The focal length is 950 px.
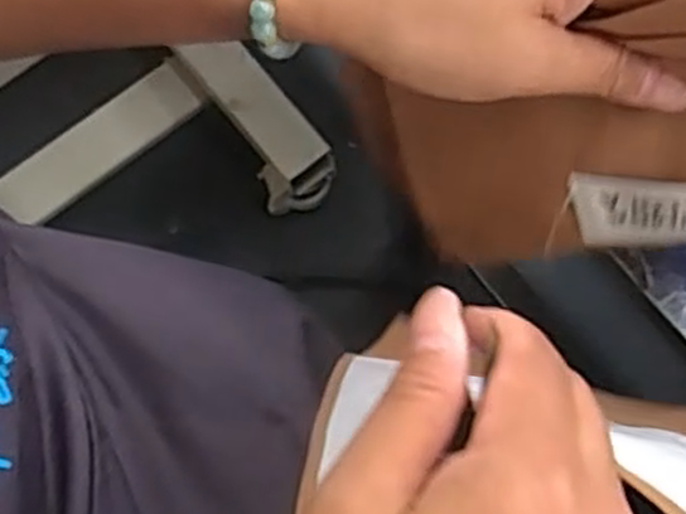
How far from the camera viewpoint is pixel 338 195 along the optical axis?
3.874 feet

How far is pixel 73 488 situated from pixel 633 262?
0.34 meters

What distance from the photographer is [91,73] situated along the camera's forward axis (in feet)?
3.81

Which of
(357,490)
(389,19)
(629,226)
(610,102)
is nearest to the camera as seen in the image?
(357,490)

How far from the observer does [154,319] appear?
0.41 m

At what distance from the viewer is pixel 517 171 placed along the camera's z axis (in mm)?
360

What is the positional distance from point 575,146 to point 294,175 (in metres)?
0.71

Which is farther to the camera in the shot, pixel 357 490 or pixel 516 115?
pixel 516 115

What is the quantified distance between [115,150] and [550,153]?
87.3cm

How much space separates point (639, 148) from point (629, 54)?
0.04 metres

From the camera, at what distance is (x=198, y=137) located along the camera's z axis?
3.875 ft

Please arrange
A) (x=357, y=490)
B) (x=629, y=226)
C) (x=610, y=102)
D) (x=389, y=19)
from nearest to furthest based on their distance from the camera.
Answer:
(x=357, y=490) → (x=389, y=19) → (x=610, y=102) → (x=629, y=226)

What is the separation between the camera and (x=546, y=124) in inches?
13.38

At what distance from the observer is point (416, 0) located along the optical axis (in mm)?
280

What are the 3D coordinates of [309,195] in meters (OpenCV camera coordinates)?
(-0.039, -0.073, 1.131)

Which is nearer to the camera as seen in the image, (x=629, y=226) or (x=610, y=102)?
(x=610, y=102)

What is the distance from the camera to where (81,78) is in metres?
1.17

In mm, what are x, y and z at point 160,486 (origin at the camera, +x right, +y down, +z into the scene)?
(-71, 90, 380)

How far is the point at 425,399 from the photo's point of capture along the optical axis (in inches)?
9.27

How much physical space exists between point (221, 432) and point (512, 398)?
185mm

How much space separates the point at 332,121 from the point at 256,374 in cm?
78.2

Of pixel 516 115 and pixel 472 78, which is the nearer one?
pixel 472 78

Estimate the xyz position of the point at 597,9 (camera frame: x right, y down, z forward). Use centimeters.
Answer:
(7.9, -7.7, 29.1)
